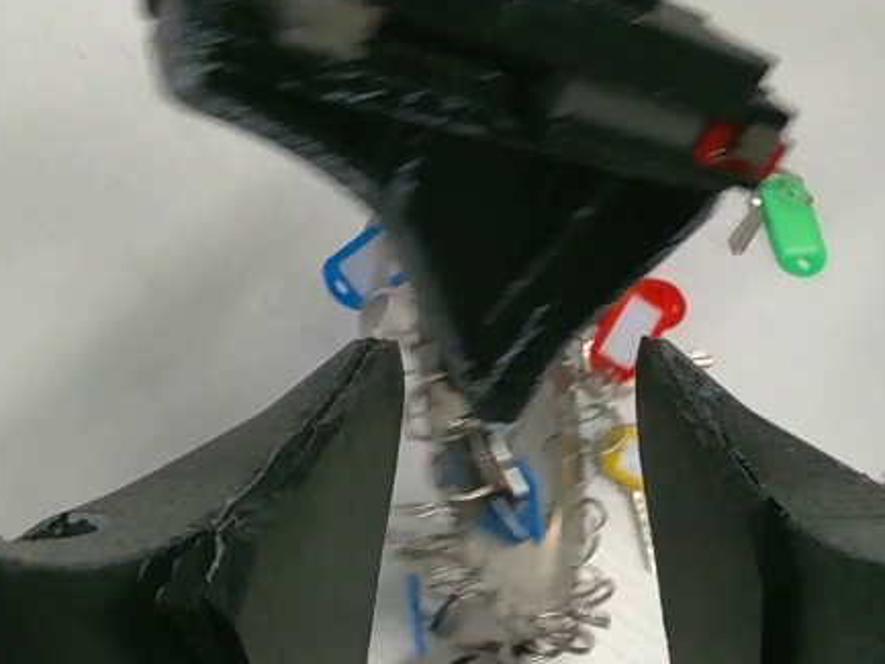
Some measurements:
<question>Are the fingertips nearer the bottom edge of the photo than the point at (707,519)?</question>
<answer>No.</answer>
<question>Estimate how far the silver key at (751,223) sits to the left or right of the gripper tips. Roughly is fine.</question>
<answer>Right: 10 cm.</answer>
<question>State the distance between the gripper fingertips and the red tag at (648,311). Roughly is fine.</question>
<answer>23 cm.</answer>
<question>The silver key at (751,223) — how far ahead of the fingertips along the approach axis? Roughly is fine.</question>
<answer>18 cm.</answer>
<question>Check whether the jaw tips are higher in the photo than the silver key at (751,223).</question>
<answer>No.</answer>
